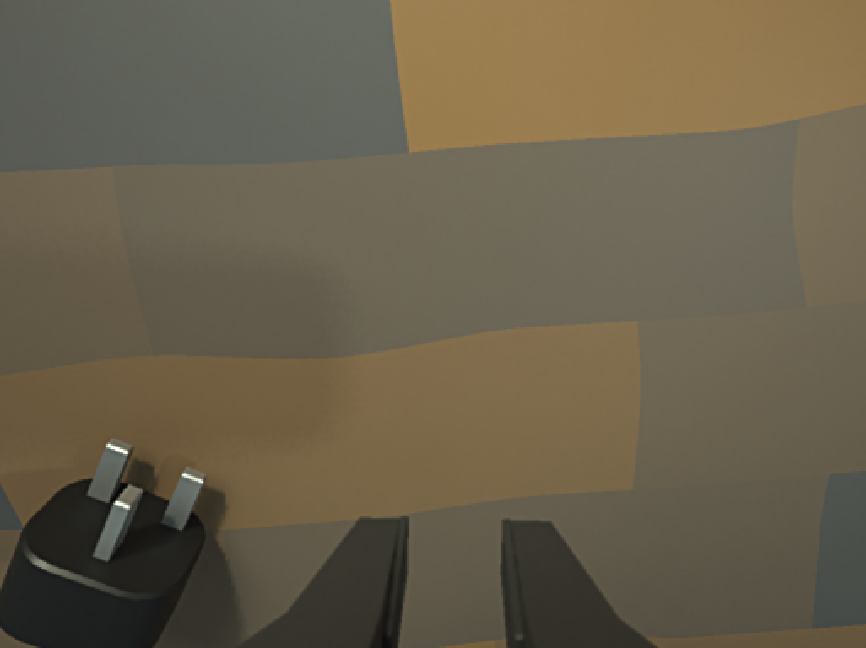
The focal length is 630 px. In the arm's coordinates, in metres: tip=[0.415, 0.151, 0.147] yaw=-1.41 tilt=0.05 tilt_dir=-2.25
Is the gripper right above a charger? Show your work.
Charger: at (105, 576)
Spot straight below the gripper: (449, 350)
Error right in the image ≈ -0.087 m
Error up in the image ≈ -0.049 m
Image right, in the arm's axes = (cos(yaw), sin(yaw)) = (cos(-1.41), sin(-1.41)) = (0.160, -0.987)
Image up, in the arm's axes = (-sin(yaw), cos(yaw)) = (0.987, 0.160)
Move = error right × image right + error up × image up = -0.087 × (0.160, -0.987) + (-0.049) × (0.987, 0.160) = (-0.062, 0.078) m
Goal = tip + move = (0.415, 0.151) + (-0.062, 0.078) = (0.353, 0.229) m
Distance to move = √((-0.062)² + 0.078²) = 0.100 m
Lined up (within 0.02 m)? 0.100 ≥ 0.02, so no
